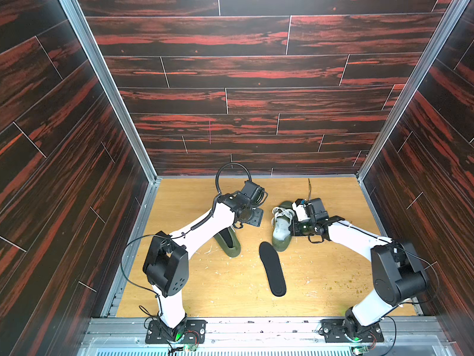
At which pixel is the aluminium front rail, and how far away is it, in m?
(107, 336), 0.741 m
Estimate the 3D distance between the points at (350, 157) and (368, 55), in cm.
49.9
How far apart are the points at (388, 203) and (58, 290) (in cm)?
130.4
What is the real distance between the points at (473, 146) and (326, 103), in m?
0.500
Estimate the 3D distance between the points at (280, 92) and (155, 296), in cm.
83.3
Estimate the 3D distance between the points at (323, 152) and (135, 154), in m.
0.960
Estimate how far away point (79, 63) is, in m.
0.745
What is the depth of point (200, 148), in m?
1.104
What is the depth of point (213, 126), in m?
0.993
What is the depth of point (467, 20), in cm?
66.4
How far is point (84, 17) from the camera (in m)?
0.704
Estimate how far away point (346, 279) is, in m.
0.866
